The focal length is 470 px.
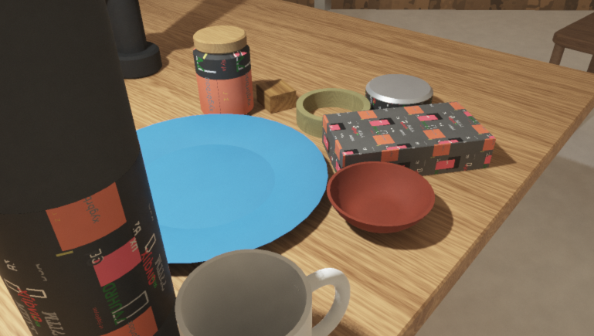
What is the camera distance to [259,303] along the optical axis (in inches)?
12.06

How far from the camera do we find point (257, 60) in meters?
0.772

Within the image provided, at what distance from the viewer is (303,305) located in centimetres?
27.1

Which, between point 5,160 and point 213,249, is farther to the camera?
point 213,249

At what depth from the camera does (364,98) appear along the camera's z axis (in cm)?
59.8

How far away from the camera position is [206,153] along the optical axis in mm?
533

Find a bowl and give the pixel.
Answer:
(380, 196)

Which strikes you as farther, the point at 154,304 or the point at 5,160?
the point at 154,304

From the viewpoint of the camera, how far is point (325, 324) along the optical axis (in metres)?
0.310

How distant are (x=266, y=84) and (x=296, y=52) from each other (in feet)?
0.625

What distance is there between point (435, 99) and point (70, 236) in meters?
0.533

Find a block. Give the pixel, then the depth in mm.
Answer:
(276, 96), 607 mm

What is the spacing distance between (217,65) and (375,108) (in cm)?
20.0

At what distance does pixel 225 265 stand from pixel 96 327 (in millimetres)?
78

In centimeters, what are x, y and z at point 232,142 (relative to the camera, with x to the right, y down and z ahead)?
(-7.5, -3.0, 54.9)

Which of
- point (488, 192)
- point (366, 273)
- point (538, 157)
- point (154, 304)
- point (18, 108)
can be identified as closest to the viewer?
point (18, 108)

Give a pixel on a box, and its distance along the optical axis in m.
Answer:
[409,138], 0.488 m

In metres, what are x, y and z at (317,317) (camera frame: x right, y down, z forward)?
(0.016, 0.112, 0.349)

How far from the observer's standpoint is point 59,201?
8.40 inches

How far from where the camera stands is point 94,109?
208mm
